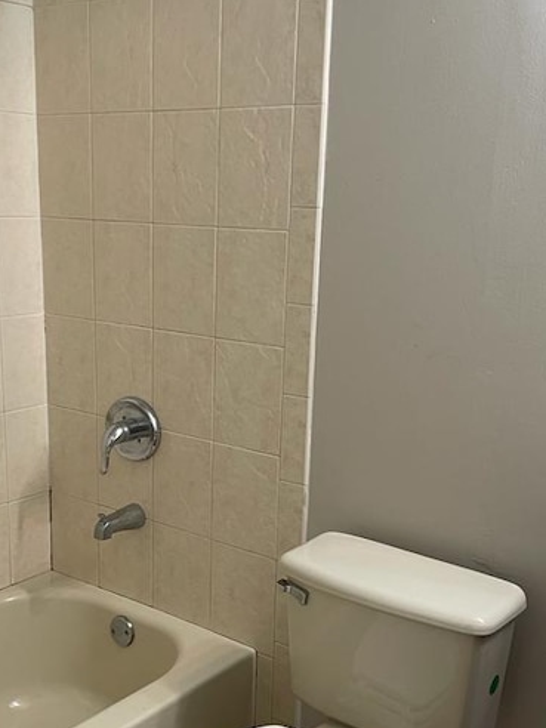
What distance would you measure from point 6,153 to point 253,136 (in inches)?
26.7

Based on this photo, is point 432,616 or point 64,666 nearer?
point 432,616

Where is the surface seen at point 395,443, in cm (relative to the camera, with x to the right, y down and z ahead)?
(24, 16, 190)

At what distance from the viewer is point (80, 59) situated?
224 cm

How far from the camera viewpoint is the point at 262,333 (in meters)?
2.02

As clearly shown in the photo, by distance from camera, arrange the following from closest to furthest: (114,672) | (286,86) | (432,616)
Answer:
(432,616)
(286,86)
(114,672)

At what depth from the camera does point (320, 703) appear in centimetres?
183

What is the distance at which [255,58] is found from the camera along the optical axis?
1951 mm

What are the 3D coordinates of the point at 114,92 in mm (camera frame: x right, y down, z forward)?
(-354, -601, 2185)

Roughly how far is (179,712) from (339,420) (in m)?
0.69

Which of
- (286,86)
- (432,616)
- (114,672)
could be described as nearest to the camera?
(432,616)

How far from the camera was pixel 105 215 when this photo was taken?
7.38 feet

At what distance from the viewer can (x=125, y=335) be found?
89.0 inches

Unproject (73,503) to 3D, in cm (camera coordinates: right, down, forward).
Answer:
(-52, 36, 246)

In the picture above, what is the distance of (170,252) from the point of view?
84.3 inches

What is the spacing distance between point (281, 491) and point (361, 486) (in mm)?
189

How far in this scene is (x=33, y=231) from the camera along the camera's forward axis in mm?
2385

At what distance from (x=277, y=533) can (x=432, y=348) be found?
545 mm

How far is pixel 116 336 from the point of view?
228cm

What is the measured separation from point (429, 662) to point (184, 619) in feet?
2.54

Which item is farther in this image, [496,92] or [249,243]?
[249,243]

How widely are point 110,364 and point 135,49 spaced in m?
0.71

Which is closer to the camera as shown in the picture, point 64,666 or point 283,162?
point 283,162
